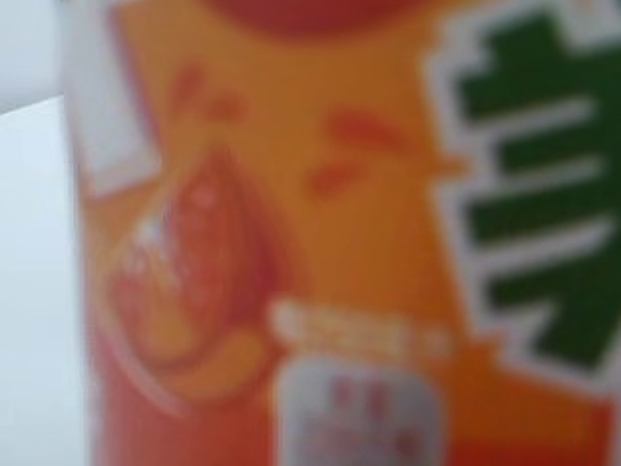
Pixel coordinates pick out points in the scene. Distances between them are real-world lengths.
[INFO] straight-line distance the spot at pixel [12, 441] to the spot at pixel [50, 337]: 5.5 cm
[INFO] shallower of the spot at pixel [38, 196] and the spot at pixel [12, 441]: The spot at pixel [12, 441]
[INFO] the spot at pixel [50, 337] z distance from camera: 30.4 cm
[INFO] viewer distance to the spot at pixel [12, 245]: 37.0 cm
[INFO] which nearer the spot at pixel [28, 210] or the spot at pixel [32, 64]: The spot at pixel [28, 210]
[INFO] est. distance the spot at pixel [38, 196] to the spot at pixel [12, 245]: 5.6 cm
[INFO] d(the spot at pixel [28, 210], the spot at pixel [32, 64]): 30.8 cm
